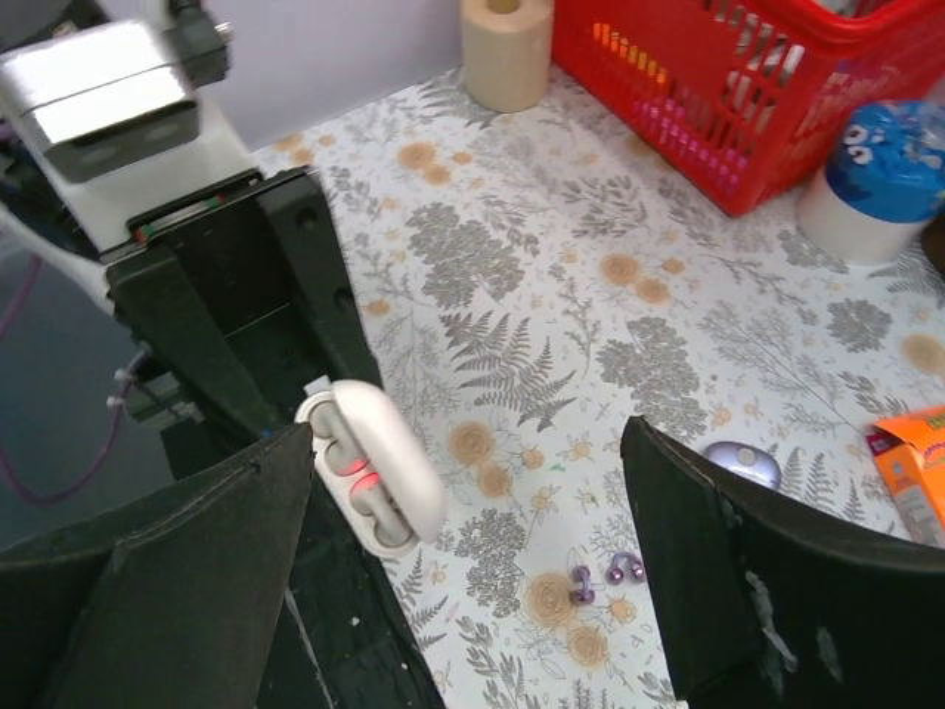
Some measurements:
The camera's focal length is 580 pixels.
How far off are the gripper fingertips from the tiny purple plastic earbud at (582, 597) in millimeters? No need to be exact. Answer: 350
